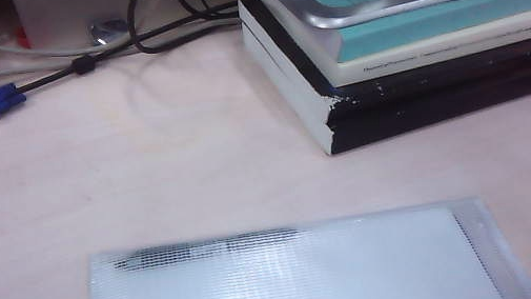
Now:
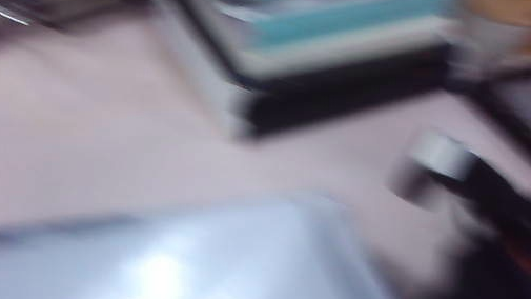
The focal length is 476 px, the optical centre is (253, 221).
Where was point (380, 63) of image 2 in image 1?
[478, 63]
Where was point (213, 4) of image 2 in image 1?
[299, 16]
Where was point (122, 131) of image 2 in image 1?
[212, 147]
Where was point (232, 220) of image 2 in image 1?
[322, 232]
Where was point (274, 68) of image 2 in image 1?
[363, 76]
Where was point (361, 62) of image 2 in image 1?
[456, 63]
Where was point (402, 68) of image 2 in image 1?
[503, 67]
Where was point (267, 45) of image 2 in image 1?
[355, 53]
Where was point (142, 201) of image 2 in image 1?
[232, 215]
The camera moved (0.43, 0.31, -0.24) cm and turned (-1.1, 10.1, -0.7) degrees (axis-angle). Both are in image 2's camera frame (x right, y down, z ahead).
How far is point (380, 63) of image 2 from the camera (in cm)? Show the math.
Same point in image 1: (478, 63)
Lens distortion: small
Corrected for the turn = (478, 63) rotated by (1.1, -10.1, 0.7) degrees = (385, 65)
Shift in x = 385 − 380 = 5 px, too small to triangulate
Depth ≈ 49.5 cm
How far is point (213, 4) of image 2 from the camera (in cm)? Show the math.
Same point in image 1: (299, 16)
Lens distortion: small
Corrected for the turn = (299, 16) rotated by (1.1, -10.1, 0.7) degrees = (217, 6)
Shift in x = 217 − 213 = 4 px, too small to triangulate
Depth ≈ 42.9 cm
